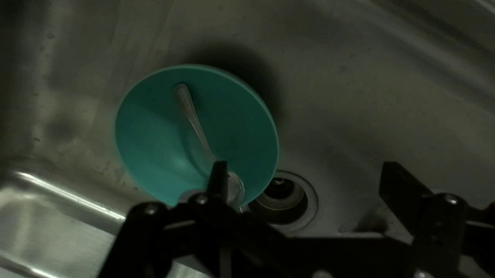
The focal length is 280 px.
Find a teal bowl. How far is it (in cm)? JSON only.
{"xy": [167, 163], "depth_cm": 35.7}
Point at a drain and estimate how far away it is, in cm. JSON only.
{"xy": [284, 207], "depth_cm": 41.1}
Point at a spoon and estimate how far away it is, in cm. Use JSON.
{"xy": [181, 91], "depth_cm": 31.1}
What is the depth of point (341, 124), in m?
0.33
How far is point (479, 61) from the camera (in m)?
0.28
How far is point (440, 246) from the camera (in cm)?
8.2
